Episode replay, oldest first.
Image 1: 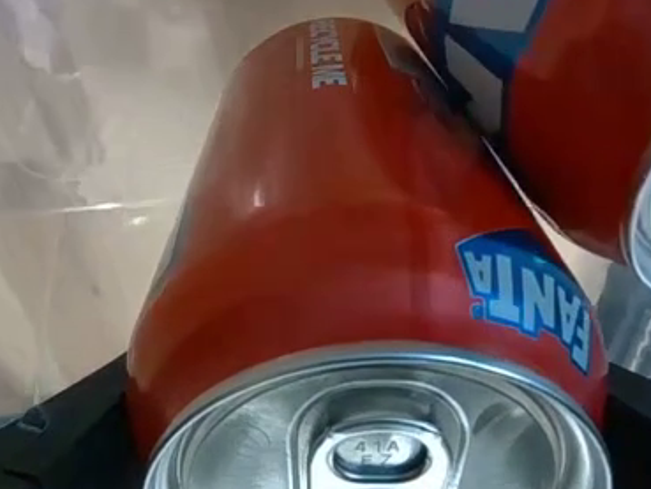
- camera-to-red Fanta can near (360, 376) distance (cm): 6.4
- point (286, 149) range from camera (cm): 8.6
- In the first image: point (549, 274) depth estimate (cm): 7.4
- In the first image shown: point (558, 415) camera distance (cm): 6.9
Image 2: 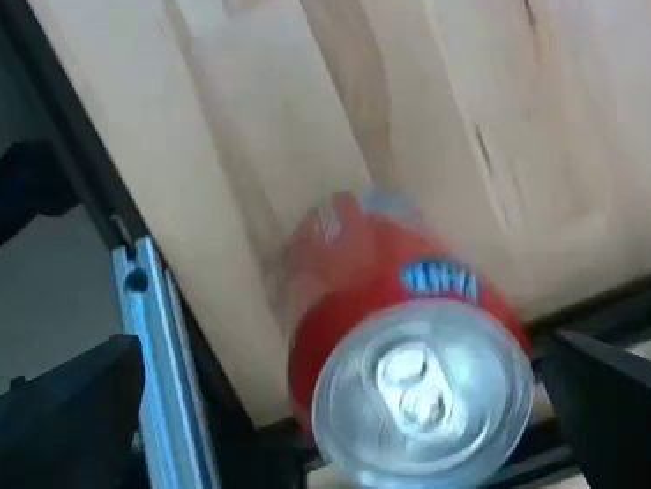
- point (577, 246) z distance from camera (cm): 25.9
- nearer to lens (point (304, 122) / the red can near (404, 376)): red can near (404, 376)
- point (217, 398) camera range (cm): 26.8
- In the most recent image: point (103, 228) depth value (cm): 24.6
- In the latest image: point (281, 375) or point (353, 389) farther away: point (281, 375)
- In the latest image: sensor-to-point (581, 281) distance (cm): 26.4
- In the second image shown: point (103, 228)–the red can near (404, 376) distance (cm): 16.4
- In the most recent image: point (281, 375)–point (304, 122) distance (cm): 11.6
